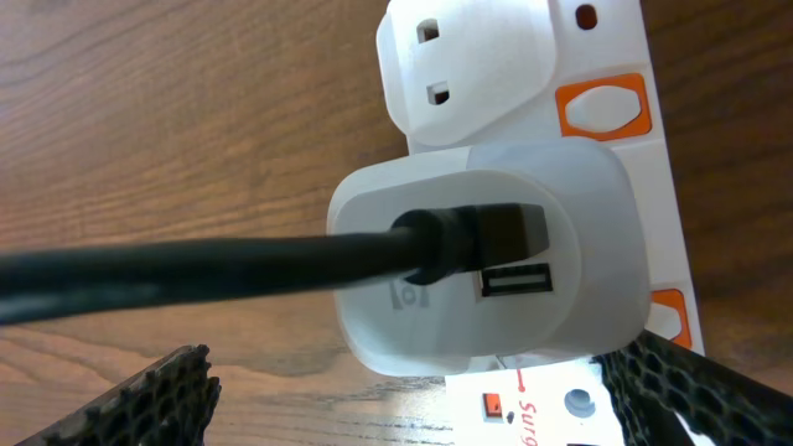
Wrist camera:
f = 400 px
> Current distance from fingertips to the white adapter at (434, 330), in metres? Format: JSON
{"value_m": 0.018}
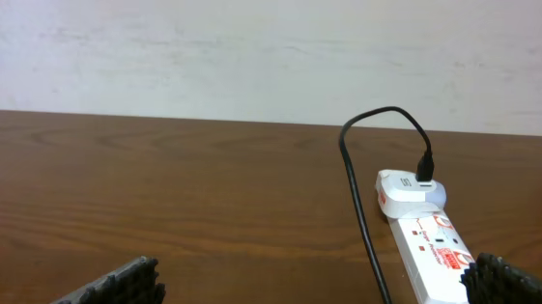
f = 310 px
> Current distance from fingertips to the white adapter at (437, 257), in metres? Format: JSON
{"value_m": 0.240}
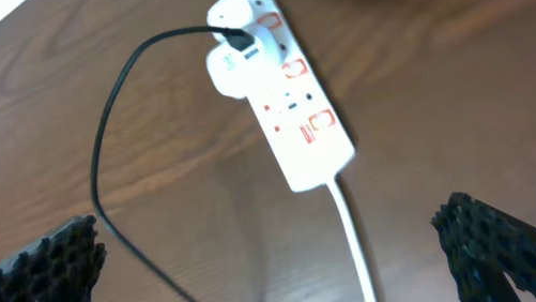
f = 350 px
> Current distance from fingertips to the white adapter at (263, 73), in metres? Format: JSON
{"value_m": 0.224}
